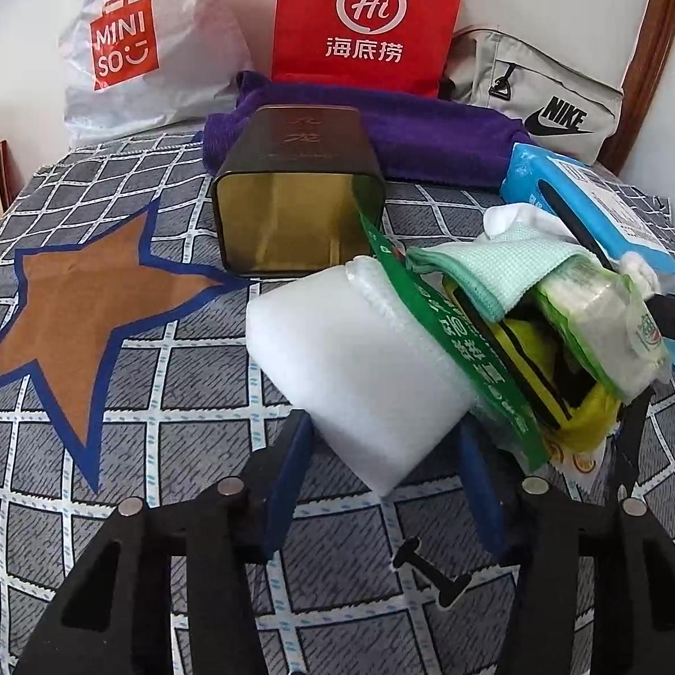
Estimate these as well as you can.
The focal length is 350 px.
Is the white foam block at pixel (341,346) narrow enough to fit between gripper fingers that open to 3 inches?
Yes
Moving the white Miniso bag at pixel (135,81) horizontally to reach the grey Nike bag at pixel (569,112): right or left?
Right
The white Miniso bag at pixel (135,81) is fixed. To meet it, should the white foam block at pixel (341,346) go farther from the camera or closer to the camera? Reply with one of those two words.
Farther
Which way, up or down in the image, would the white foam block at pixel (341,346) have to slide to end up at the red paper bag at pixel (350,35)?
Up
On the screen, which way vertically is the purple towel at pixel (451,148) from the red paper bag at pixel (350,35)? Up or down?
Down
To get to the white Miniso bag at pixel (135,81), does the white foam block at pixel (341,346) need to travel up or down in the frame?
Up
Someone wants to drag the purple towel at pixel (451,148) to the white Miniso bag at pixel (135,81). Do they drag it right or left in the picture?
Left
